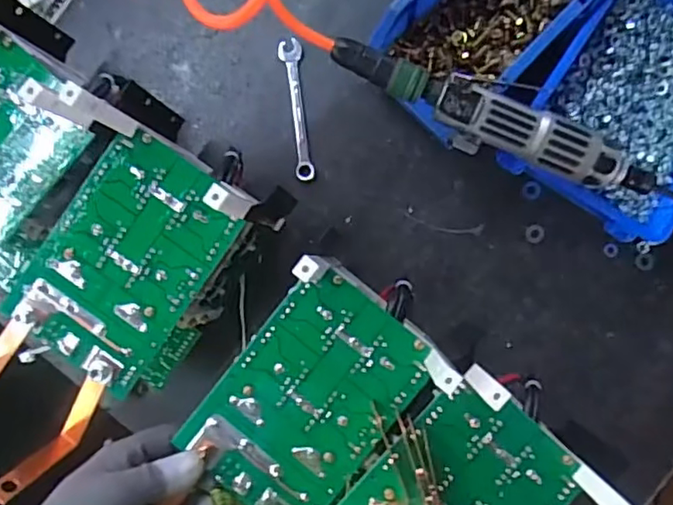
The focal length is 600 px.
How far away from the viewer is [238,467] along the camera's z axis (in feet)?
1.373

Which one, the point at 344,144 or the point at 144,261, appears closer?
the point at 144,261

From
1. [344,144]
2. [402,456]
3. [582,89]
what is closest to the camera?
[402,456]

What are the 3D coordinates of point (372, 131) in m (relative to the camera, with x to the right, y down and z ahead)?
(0.034, -0.112, 0.555)

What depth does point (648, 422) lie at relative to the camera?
526 millimetres

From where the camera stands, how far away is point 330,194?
0.554 metres

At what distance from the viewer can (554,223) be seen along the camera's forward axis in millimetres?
540

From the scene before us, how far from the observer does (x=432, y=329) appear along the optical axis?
534mm

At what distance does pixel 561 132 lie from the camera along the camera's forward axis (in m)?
0.444

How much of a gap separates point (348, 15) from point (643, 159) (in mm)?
287

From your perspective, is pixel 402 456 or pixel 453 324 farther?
pixel 453 324

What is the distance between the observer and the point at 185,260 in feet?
1.394

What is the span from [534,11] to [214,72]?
0.294m

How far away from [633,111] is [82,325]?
1.568 feet

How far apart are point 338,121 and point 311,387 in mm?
256

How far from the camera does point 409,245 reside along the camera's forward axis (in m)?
0.546

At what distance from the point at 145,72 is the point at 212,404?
0.322 m

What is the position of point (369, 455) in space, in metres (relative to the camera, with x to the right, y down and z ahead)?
(0.023, 0.139, 0.413)

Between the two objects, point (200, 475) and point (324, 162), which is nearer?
point (200, 475)

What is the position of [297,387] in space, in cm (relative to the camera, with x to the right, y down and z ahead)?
(-2.7, 9.4, 41.9)

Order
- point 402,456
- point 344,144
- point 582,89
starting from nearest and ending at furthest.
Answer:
point 402,456, point 582,89, point 344,144

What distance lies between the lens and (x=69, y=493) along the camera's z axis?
1.261 feet

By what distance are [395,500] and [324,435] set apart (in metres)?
0.065
